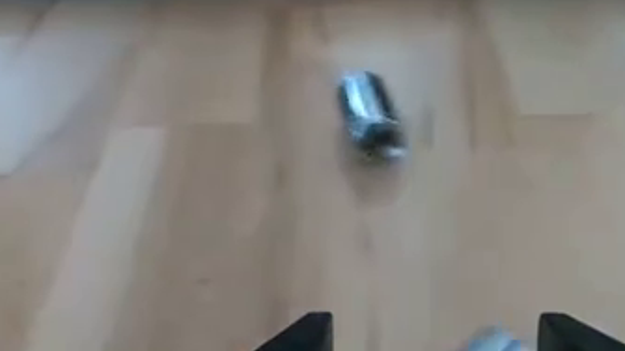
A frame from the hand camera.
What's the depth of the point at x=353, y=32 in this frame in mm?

approximately 221mm

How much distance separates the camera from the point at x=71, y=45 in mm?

approximately 224mm

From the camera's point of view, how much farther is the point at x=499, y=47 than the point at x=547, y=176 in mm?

approximately 51mm

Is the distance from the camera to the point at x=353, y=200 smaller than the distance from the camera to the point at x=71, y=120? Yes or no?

yes

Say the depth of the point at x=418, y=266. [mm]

approximately 139mm

